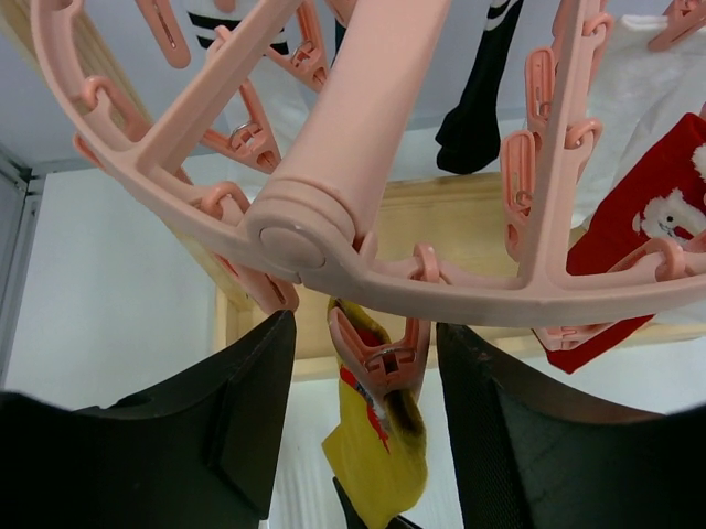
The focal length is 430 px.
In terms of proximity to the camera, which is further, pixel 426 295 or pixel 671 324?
pixel 671 324

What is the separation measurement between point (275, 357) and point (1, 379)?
1.941ft

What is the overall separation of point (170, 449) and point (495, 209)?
58.8 cm

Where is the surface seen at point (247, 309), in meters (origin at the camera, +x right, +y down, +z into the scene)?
(-0.140, 0.055, 0.542)

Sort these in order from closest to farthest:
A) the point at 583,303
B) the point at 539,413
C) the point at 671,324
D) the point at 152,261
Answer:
the point at 539,413
the point at 583,303
the point at 671,324
the point at 152,261

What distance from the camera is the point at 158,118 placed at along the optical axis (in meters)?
0.62

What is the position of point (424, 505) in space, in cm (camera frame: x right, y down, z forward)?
(7.0, 25.7, 45.7)

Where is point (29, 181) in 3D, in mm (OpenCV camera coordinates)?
(-516, -131, 667)

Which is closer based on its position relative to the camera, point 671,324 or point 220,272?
point 220,272

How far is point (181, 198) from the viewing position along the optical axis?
11.3cm

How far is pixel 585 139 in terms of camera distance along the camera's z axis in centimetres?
12.6

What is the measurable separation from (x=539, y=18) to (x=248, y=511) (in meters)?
0.64

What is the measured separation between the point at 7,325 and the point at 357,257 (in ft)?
2.19

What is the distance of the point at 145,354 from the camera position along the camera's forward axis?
1.740 feet

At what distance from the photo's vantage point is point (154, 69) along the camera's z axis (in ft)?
1.79

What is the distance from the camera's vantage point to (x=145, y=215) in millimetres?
611

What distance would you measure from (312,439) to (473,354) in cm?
43.2

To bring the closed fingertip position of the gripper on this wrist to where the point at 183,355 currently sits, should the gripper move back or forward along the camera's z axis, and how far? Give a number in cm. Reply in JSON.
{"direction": "forward", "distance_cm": 38.0}

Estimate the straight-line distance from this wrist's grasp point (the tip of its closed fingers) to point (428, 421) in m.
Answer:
0.39

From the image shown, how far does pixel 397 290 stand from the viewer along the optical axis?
101mm

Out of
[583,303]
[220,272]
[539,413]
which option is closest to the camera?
[539,413]

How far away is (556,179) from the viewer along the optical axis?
4.68 inches

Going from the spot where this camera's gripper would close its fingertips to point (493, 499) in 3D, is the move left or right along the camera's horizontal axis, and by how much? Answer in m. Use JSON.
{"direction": "right", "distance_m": 0.024}

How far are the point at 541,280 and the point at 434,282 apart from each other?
25mm

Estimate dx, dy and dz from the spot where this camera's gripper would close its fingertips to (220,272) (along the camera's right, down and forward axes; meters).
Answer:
(-0.142, -0.011, 0.288)

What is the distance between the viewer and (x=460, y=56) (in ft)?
1.92

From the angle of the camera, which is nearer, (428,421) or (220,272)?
(220,272)
